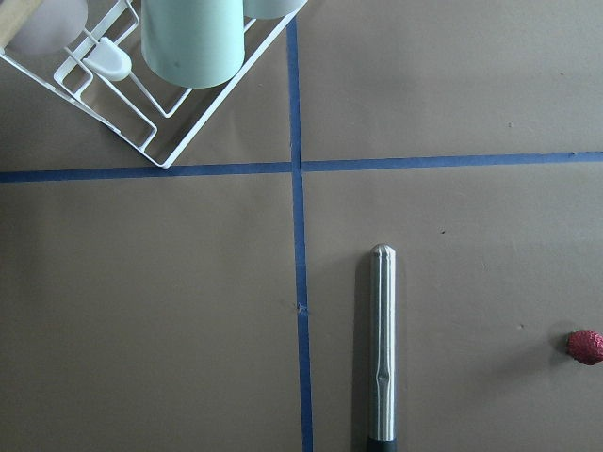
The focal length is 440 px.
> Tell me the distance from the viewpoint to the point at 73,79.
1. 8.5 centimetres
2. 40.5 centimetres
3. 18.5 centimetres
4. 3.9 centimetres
2. 40.5 centimetres
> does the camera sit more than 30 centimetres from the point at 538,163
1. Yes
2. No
1. Yes
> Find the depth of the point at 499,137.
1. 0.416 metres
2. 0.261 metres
1. 0.416 metres
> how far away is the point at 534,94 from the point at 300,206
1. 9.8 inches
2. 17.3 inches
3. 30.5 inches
1. 9.8 inches
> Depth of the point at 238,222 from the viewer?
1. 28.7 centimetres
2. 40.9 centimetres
2. 40.9 centimetres
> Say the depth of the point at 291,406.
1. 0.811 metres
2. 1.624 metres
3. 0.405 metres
3. 0.405 metres
